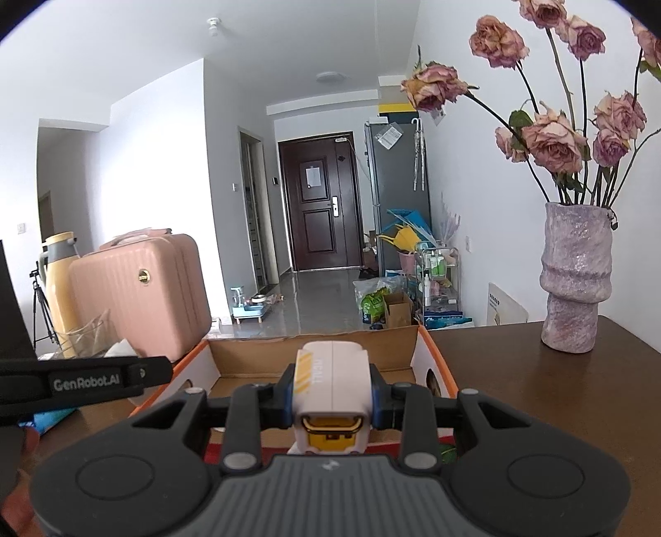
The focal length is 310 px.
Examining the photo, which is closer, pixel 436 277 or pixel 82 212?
pixel 436 277

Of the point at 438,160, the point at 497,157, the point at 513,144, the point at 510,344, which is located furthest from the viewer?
the point at 438,160

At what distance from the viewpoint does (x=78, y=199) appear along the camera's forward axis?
107.46 inches

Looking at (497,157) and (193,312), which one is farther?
(497,157)

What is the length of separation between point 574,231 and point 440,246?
5.940 ft

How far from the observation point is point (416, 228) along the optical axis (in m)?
2.27

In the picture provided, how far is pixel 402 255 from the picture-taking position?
104.62 inches

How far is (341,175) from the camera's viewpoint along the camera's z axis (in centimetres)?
447.3

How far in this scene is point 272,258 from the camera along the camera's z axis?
4138mm

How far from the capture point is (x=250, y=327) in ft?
9.46

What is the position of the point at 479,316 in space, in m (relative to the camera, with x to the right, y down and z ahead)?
(0.811, 0.095, 1.558)

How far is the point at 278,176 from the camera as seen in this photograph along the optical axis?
177.16 inches

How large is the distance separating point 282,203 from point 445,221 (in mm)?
3058

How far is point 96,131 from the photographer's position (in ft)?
7.94

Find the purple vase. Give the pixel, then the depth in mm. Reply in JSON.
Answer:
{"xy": [574, 285], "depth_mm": 359}

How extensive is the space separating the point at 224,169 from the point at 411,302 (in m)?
2.26

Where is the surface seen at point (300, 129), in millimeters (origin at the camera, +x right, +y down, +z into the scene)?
(-483, -2633, 4267)

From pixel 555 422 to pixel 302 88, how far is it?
4436mm
